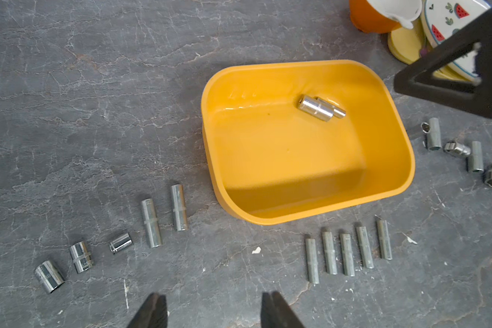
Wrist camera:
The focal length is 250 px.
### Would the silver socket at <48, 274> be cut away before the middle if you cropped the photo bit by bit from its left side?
yes

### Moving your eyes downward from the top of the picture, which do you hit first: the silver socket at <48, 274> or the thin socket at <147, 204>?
the thin socket

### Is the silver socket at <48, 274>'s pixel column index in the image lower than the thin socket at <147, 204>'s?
yes

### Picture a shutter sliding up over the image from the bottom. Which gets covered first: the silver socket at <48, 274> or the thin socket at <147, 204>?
the silver socket

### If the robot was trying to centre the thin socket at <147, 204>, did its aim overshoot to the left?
no

